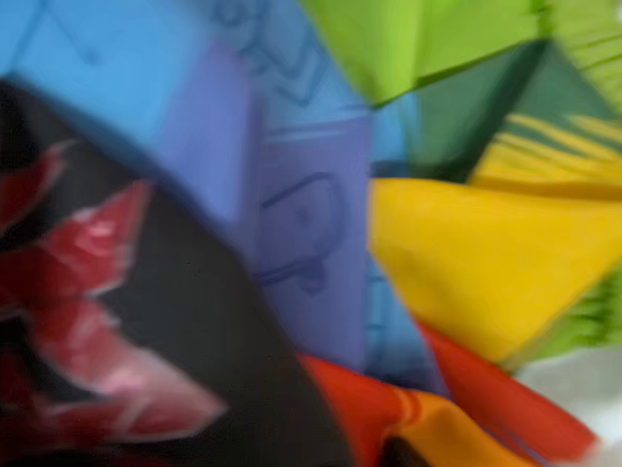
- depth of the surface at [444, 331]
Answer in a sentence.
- From the look of it, the surface at [444, 331] is 8.6 cm from the camera.
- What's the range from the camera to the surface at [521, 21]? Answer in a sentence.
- The range from the camera to the surface at [521, 21] is 9.2 cm.
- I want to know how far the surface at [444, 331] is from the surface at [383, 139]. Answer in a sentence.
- The vector from the surface at [444, 331] to the surface at [383, 139] has a length of 4.3 cm.
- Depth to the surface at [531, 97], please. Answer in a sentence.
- Seen from the camera, the surface at [531, 97] lies at a depth of 8.5 cm.
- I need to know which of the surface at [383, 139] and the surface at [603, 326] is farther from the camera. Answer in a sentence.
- Between the surface at [383, 139] and the surface at [603, 326], the one lying at greater depth is the surface at [603, 326].
